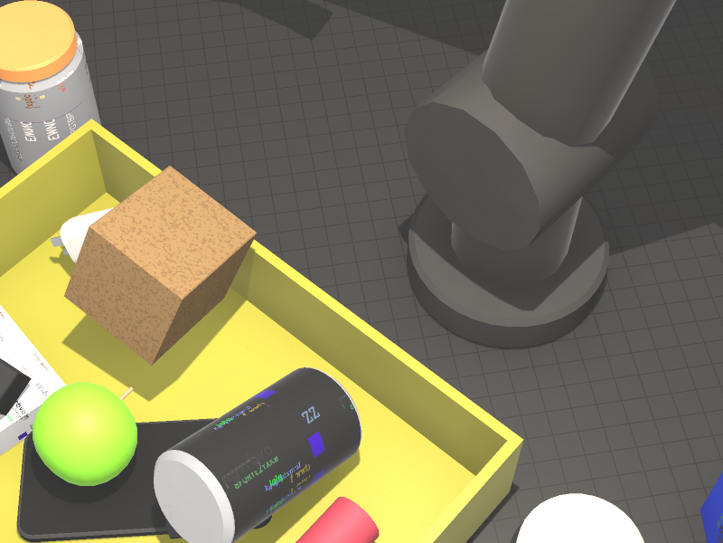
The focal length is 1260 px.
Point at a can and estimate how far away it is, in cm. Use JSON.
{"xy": [257, 457], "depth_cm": 73.0}
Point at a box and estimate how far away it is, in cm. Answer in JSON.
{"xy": [158, 263], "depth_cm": 75.7}
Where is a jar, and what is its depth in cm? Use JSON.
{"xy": [41, 80], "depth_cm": 85.9}
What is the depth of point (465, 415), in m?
0.773
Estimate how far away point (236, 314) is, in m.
0.887
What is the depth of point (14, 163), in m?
0.939
